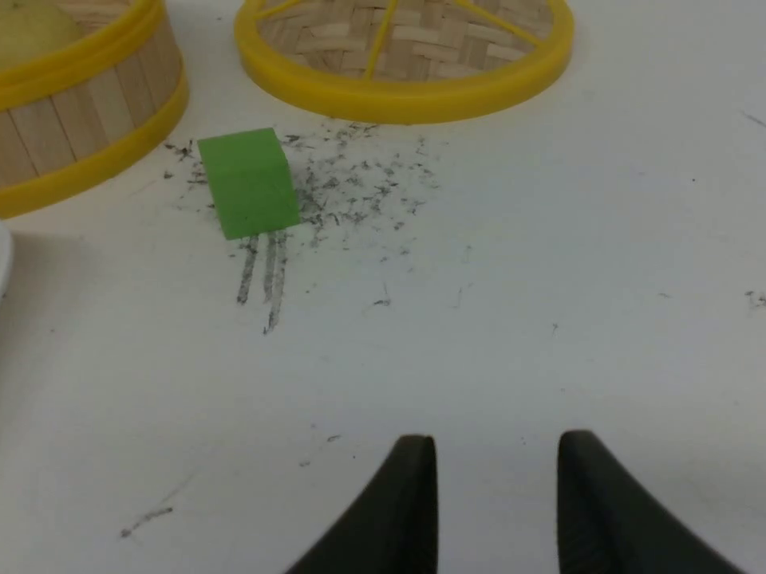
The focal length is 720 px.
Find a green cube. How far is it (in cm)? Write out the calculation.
Pixel: (243, 156)
Edge pixels: (237, 133), (263, 232)
Size in the image = sqrt((263 - 237)^2 + (232 - 133)^2) = 102 px
True size ≈ 4.4 cm
Depth = focal length * true size / size in the image = 720 * 4.4 / 102 = 31.1 cm
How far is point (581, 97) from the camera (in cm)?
40.6
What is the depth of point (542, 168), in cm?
35.7
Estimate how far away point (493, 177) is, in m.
0.352
